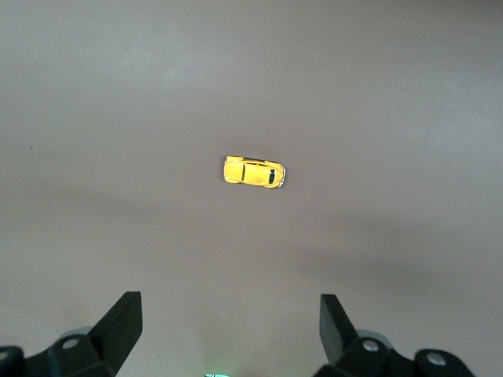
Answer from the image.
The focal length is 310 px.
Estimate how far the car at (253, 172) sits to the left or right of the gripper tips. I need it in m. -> 0.014 meters to the right
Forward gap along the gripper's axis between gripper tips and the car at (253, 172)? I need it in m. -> 0.365 meters
